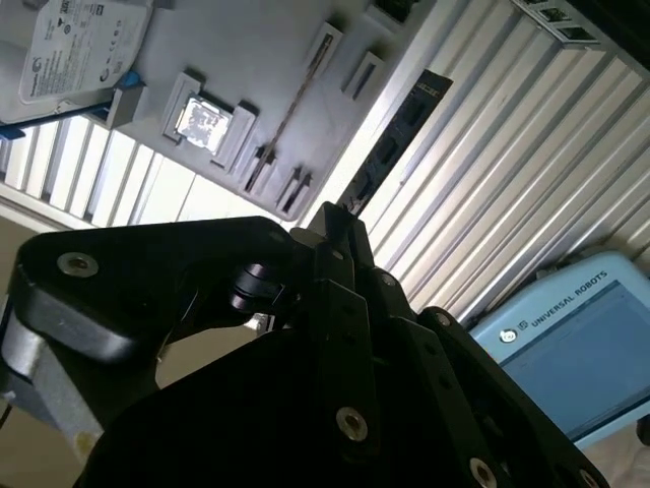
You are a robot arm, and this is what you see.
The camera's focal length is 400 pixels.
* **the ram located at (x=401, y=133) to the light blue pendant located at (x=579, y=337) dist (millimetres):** 362
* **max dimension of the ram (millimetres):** 56
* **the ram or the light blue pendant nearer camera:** ram
